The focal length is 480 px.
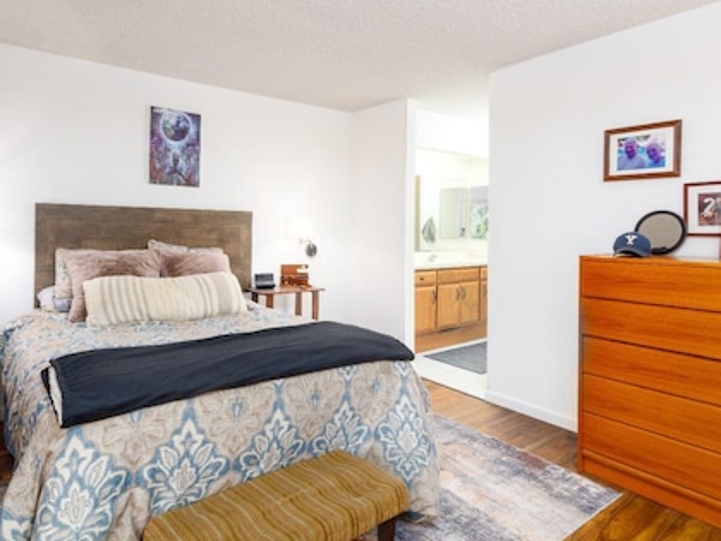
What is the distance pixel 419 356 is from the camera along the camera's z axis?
16.0 feet

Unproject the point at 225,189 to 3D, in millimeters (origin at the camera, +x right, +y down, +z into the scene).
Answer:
(-1142, -683, 3967)

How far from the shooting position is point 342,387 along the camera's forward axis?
210 cm

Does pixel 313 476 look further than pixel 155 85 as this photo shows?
No

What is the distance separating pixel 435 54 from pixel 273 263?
2.22m

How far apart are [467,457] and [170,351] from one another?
5.71 ft

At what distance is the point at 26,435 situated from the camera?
175 centimetres

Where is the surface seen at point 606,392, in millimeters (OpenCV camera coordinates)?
(1234, 606, 2600)

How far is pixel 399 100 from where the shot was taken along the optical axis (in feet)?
14.1

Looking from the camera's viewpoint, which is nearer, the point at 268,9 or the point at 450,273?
the point at 268,9

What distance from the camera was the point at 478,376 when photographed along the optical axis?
430 cm

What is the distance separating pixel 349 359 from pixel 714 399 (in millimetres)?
1585

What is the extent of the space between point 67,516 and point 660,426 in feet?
8.07

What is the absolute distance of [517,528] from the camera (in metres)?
2.19

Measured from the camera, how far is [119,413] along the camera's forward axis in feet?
4.97

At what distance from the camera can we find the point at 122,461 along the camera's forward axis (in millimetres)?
1536

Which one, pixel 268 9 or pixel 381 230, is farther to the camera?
pixel 381 230

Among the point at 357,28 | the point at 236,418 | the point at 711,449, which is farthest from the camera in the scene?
the point at 357,28

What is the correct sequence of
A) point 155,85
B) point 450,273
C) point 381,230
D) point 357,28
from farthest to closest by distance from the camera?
point 450,273 → point 381,230 → point 155,85 → point 357,28

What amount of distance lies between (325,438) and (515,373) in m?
1.93

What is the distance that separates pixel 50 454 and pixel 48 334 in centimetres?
113

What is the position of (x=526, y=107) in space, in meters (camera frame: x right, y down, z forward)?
(1.13, -1.13, 3.36)

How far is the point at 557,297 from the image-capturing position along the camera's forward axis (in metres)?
3.27
